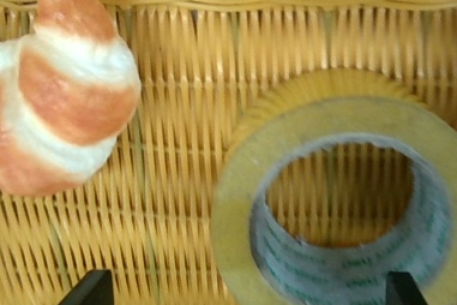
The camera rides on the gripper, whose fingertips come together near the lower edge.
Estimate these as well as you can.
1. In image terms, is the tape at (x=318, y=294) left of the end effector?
No.
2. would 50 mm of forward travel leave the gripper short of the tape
No.
